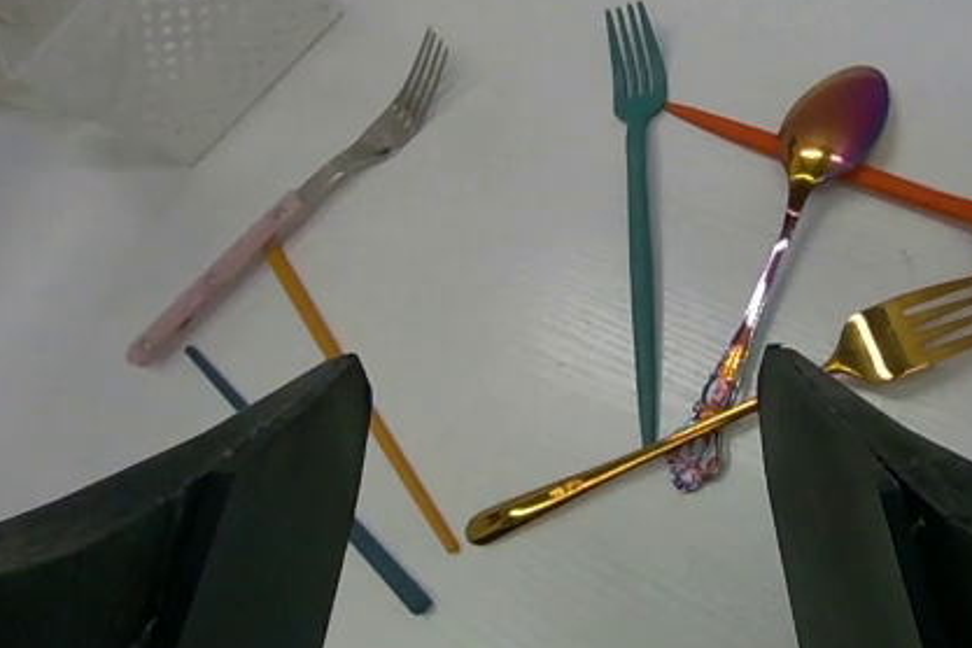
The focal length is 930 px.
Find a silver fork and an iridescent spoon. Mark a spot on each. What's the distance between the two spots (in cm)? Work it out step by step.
Silver fork: at (399, 120), depth ≈ 42.4 cm
Iridescent spoon: at (830, 129), depth ≈ 31.5 cm
Offset across the image ≈ 17.1 cm
Depth offset = 42.4 - 31.5 = 10.9 cm
Distance = √(offset across the image² + depth offset²) = √(17.1² + 10.9²) = 20.3 cm
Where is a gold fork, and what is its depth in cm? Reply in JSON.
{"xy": [898, 339], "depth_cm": 28.2}
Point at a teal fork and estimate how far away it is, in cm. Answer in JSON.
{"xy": [639, 78], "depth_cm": 37.2}
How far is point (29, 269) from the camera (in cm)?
51.6
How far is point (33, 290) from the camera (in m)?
0.51
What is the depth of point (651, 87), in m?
0.37
